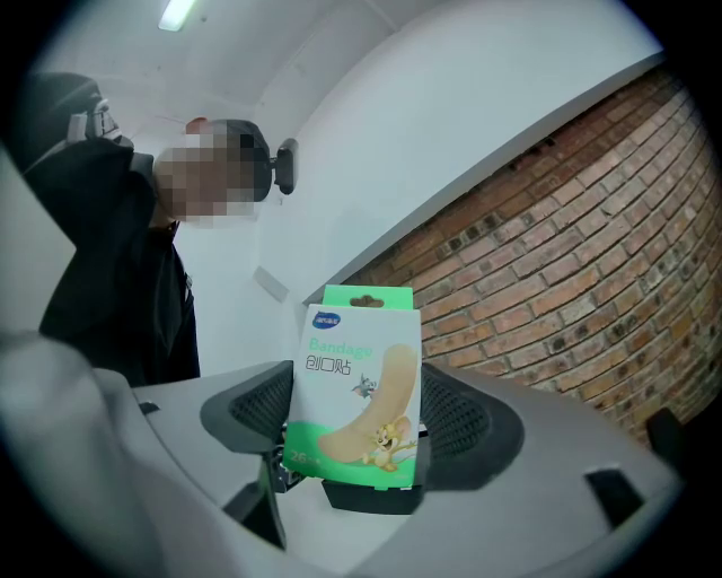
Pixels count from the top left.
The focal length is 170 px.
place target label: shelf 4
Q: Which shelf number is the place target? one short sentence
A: The place target is shelf 4.
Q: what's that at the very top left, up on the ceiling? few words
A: a lit ceiling light
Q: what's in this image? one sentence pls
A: A gripper holds a green and white box of bandages in a white-walled room with a brick section, while a person in black with a blurred face stands at the left.
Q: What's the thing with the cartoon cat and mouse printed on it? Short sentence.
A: It's a box of adhesive bandages.
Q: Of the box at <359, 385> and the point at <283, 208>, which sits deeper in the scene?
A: the point at <283, 208>
